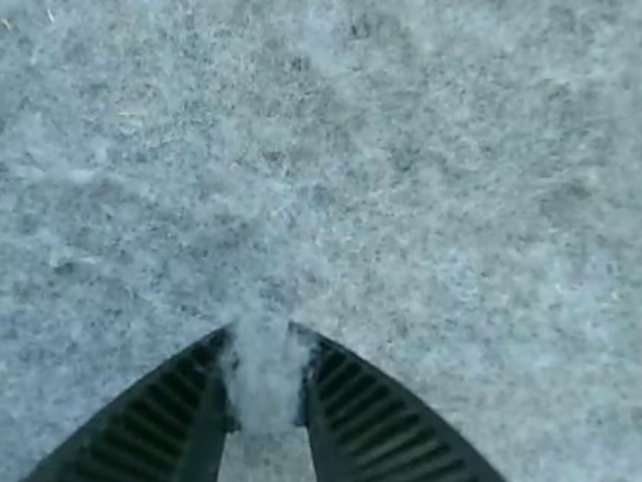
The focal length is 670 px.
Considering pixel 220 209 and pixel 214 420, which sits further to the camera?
pixel 220 209

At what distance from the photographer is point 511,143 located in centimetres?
13.3

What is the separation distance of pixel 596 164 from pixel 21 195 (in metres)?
0.113

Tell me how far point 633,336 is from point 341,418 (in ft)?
0.208

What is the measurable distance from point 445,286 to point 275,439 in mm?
44

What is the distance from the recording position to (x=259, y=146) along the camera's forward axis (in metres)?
0.132

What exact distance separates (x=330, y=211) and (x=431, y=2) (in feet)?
0.149

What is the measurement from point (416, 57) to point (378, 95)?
0.011 m

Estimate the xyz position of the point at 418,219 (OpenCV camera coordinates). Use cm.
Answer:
(1.9, -0.4, 13.2)

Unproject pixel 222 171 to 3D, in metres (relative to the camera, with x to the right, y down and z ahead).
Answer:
(-0.020, -0.014, 0.132)

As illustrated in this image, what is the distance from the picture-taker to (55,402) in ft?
0.428

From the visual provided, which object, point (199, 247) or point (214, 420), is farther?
point (199, 247)

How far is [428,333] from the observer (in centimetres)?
13.2

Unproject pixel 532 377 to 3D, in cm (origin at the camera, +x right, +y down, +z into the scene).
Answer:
(4.0, 2.6, 13.2)

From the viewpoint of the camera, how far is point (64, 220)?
0.132 m

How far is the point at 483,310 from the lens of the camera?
132 millimetres

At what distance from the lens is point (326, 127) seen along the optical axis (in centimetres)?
13.3

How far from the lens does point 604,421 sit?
131 millimetres

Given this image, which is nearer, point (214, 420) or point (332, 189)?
point (214, 420)

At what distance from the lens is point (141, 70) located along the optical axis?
0.435ft

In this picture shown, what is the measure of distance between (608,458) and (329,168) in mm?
76
